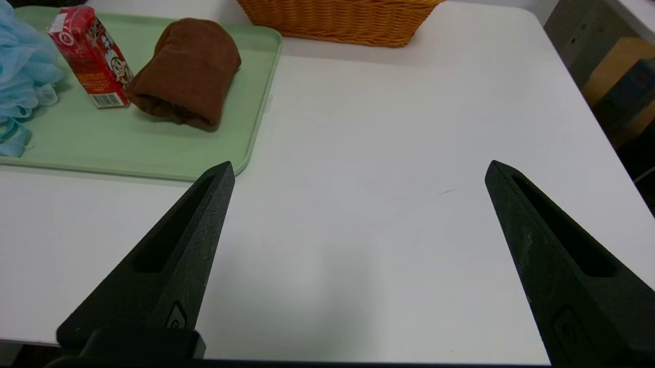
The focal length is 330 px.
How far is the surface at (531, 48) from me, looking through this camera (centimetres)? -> Approximately 49.2 cm.
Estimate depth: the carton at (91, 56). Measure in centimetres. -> Approximately 31.2 cm.
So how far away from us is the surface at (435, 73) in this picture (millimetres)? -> Approximately 437 mm.
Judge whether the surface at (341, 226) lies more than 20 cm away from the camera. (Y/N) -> Y.
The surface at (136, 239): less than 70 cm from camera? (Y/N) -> Y.
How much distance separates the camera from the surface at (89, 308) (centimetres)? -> Approximately 6.2 cm.
